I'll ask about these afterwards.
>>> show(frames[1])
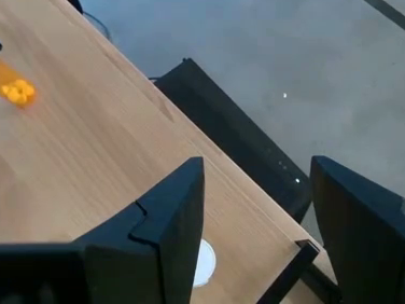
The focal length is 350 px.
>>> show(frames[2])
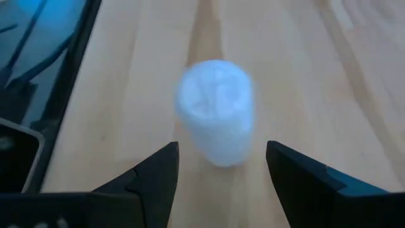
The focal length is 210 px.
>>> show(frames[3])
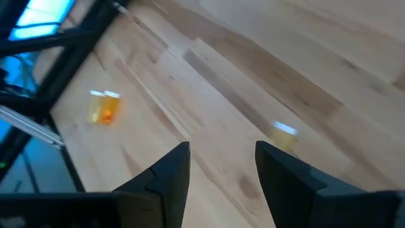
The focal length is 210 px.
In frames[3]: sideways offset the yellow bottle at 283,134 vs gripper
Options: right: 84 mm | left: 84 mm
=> right: 84 mm
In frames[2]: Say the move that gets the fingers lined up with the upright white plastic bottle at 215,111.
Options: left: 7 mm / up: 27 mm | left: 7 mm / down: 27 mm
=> left: 7 mm / up: 27 mm
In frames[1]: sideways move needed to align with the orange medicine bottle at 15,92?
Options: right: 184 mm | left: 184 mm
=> left: 184 mm
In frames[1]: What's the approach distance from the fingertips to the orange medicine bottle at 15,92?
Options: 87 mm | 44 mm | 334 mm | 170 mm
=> 170 mm
